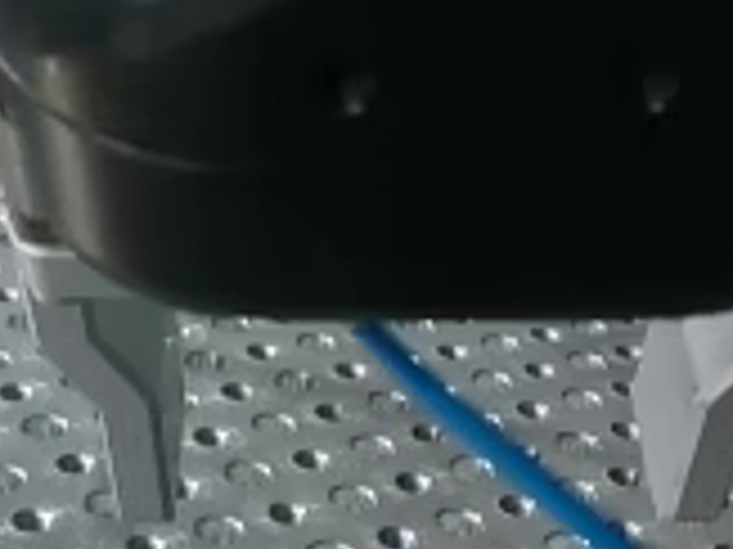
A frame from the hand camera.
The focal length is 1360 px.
### Camera-to-spot at pixel x=636, y=510 range? No need to be exact.
About 259 mm

### how far away is the spot at pixel x=101, y=506 from the camera in this shot
No need to be exact.
About 237 mm

### The spot at pixel x=299, y=447 is how far from the camera? No need to be exact.
About 263 mm

